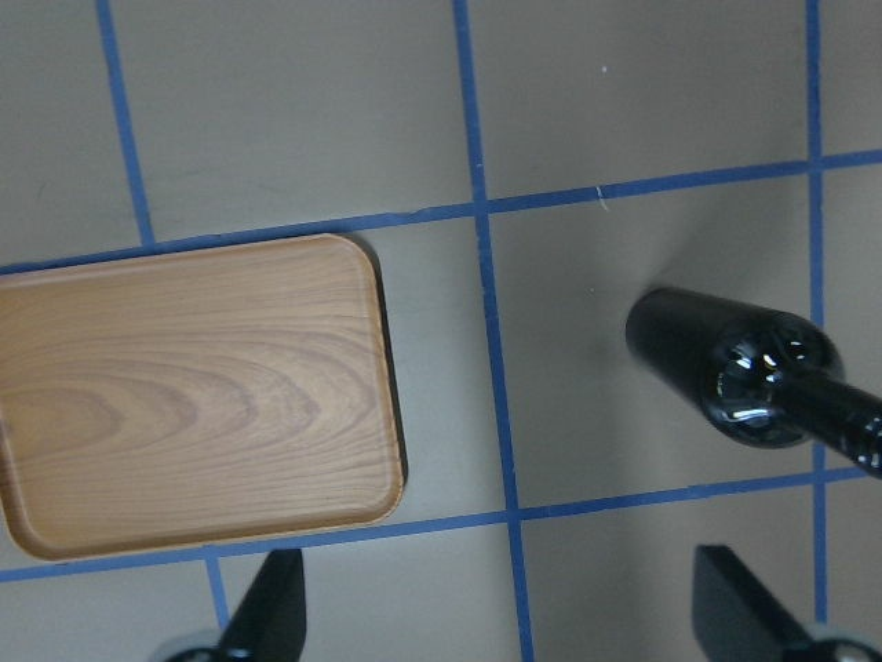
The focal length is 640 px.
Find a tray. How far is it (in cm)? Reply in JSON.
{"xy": [197, 396], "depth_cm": 48.5}
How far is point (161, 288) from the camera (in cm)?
47.1
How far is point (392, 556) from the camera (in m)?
0.510
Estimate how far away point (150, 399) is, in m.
0.485
